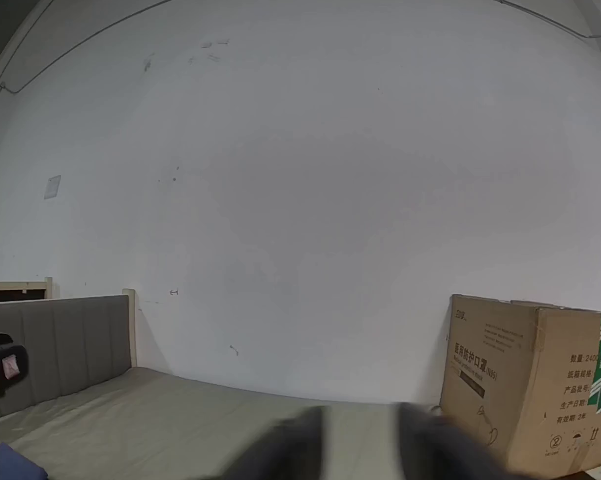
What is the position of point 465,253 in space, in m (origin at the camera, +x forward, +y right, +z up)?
(1.015, 0.675, -0.040)

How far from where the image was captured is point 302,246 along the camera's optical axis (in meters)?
1.164

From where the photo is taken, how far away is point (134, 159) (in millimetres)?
1457

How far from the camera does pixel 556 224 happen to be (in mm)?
929

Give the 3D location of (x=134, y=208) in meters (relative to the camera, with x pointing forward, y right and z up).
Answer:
(1.397, -0.917, 0.203)

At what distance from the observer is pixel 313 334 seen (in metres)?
1.100

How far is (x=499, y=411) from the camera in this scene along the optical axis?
0.485 m

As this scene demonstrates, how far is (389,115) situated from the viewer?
1177mm

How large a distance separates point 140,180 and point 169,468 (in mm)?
1382

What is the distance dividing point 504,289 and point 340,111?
42.97 inches

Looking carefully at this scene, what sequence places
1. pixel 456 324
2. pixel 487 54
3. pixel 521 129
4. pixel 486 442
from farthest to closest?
pixel 487 54 → pixel 521 129 → pixel 456 324 → pixel 486 442

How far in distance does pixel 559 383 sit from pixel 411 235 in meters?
0.786

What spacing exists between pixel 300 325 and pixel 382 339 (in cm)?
34.2

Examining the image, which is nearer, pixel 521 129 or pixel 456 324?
pixel 456 324

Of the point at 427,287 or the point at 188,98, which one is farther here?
the point at 188,98

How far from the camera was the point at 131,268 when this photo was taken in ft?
4.416

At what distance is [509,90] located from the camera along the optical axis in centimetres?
106.8

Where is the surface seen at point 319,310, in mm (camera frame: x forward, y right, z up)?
(1109, 73, -284)

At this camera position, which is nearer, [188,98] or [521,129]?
[521,129]

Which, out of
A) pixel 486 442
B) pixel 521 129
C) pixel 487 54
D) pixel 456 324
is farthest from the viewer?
pixel 487 54

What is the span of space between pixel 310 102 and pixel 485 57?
1.010m

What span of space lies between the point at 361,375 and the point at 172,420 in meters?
0.756

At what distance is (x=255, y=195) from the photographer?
4.085 ft
